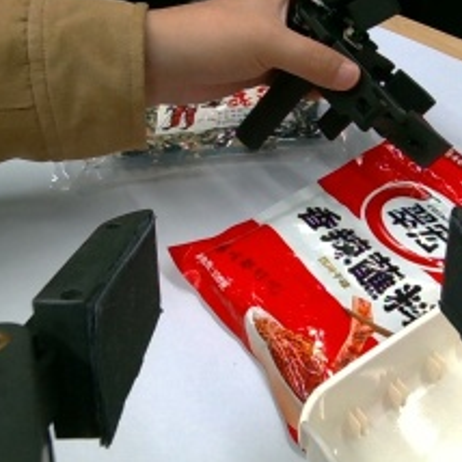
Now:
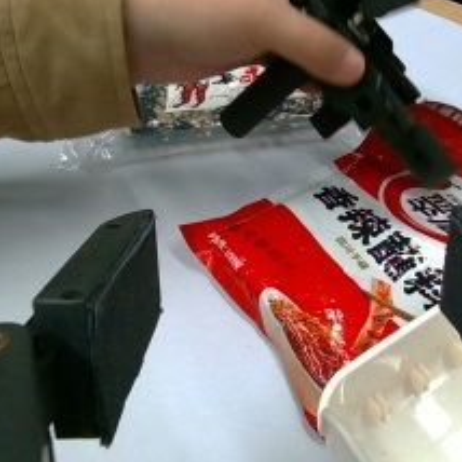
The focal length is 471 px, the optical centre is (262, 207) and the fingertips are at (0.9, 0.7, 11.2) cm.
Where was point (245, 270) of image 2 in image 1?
[231, 290]
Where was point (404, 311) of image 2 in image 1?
[384, 328]
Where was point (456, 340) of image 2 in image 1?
[434, 353]
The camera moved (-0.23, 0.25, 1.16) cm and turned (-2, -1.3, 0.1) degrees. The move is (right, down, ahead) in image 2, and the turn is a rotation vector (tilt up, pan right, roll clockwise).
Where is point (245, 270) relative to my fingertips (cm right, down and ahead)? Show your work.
Same point in image 1: (231, 290)
Lens distortion: small
Without the rotation = (231, 290) rotated by (2, 1.3, -0.1) degrees = (242, 273)
Shift in x = 242 − 245 = -3 px, too small to triangulate
Estimated depth ≈ 26.5 cm
Right of the camera = (x − centre x) × depth / focal length = (245 − 262) × 26.5 / 471 = -1.0 cm
Down from the camera = (y − centre y) × depth / focal length = (270 − 207) × 26.5 / 471 = 3.5 cm
Offset = (right, down, depth) − fingertips = (-1.0, 3.5, 26.5) − (0.9, 0.7, 11.2) = (-1.9, 2.8, 15.3) cm
Between the fingers? no
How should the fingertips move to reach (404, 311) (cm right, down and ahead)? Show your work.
Same point in image 1: (384, 328)
Lens distortion: small
Without the rotation = (384, 328) rotated by (2, 1.3, -0.1) degrees = (395, 311)
Shift in x = 395 − 404 = -9 px, too small to triangulate
Estimated depth ≈ 24.9 cm
Right of the camera = (x − centre x) × depth / focal length = (404 − 262) × 24.9 / 471 = 7.5 cm
Down from the camera = (y − centre y) × depth / focal length = (311 − 207) × 24.9 / 471 = 5.5 cm
Offset = (right, down, depth) − fingertips = (7.5, 5.5, 24.9) − (0.9, 0.7, 11.2) = (6.6, 4.8, 13.7) cm
Between the fingers? no
